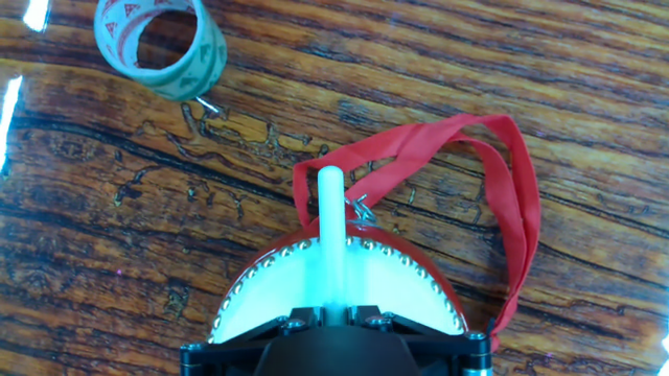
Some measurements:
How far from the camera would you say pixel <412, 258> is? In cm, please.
approximately 30.3 centimetres
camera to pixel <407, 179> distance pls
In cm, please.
approximately 40.7 centimetres
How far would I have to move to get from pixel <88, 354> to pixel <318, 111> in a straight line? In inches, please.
approximately 11.4 inches
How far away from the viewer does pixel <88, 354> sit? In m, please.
approximately 0.409 metres
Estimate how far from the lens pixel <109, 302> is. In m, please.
approximately 0.411 metres
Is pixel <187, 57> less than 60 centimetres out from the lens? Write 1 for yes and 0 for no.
1
